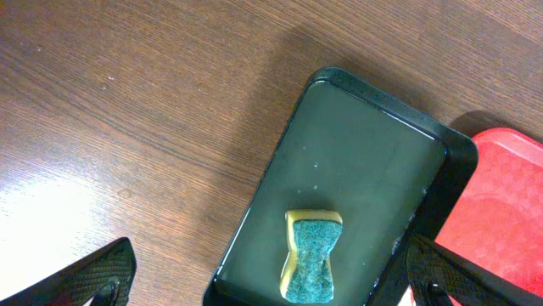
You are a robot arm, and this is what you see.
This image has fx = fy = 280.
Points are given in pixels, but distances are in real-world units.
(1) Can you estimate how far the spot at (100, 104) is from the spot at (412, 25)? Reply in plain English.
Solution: Straight line: 33.0 cm.
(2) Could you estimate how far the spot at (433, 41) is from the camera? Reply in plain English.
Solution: Around 29.0 cm.
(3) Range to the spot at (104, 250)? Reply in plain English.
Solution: Around 8.1 cm.
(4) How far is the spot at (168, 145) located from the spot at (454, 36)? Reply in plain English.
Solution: Just about 32.3 cm.
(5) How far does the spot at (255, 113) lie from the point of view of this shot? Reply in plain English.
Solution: It's roughly 28.5 cm from the lens.
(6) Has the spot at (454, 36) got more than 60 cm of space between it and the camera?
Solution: No.
